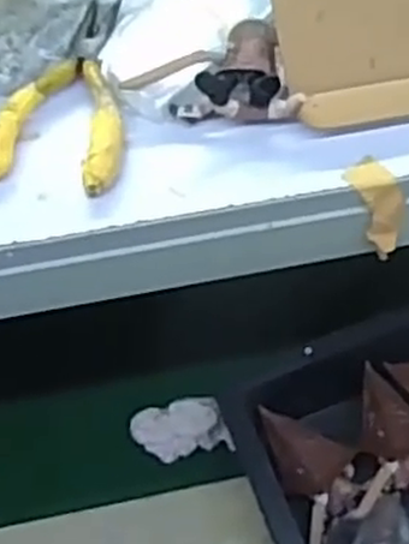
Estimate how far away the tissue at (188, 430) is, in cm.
70.8
